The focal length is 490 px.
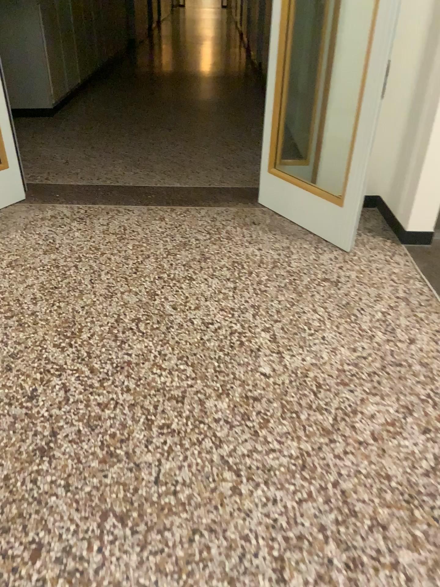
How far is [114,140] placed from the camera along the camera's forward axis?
4930 mm

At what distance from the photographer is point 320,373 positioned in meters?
2.09

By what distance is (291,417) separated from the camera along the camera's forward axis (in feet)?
6.15

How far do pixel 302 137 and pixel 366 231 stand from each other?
0.91 meters

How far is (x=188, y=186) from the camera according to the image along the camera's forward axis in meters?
3.79

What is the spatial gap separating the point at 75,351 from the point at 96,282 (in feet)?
1.89

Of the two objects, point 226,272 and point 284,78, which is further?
point 284,78

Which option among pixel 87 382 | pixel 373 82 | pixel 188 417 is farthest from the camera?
pixel 373 82

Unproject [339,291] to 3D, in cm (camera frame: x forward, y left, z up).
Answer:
(263, -65, -2)

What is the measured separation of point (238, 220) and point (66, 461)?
2104mm

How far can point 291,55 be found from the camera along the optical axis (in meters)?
3.35

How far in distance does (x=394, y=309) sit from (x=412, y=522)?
3.89 feet

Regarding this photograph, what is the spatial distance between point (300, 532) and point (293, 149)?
9.45 feet

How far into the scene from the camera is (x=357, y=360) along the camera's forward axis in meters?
2.16

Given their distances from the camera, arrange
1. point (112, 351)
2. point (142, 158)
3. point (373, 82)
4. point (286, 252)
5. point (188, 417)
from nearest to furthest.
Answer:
point (188, 417) < point (112, 351) < point (373, 82) < point (286, 252) < point (142, 158)

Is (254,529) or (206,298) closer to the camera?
(254,529)

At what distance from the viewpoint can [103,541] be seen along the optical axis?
1.46m

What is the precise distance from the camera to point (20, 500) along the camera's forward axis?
156 cm

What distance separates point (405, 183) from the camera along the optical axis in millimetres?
3023

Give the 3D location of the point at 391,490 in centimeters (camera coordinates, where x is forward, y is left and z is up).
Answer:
(161, -57, -67)

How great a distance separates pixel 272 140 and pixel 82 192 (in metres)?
1.49

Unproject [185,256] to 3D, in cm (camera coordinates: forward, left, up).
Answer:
(292, 20, 18)
